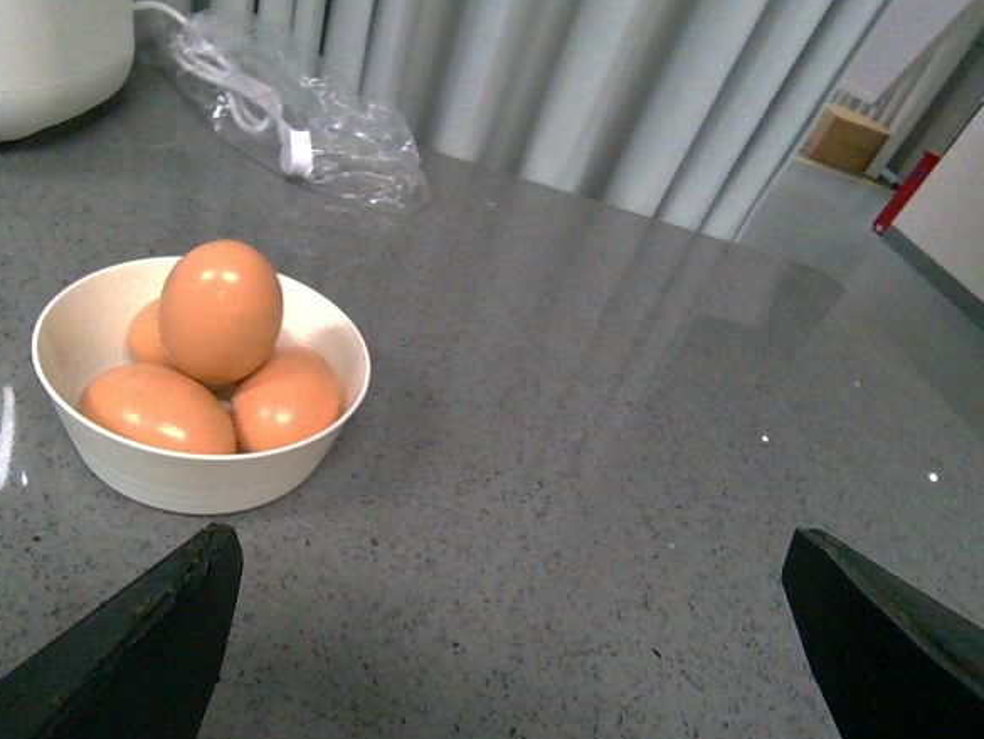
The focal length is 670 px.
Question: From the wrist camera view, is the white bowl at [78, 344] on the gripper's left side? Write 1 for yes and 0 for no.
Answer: 1

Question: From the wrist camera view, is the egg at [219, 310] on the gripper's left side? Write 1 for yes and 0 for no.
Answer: 1

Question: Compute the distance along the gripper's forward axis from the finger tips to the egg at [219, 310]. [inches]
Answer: Approx. 5.4 inches.

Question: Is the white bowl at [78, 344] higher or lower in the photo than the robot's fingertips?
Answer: Higher.

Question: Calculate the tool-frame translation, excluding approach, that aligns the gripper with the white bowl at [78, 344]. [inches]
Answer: Left 5.8 inches, down 1.5 inches.

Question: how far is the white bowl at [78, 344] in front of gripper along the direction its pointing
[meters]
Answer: Approx. 0.151 meters.

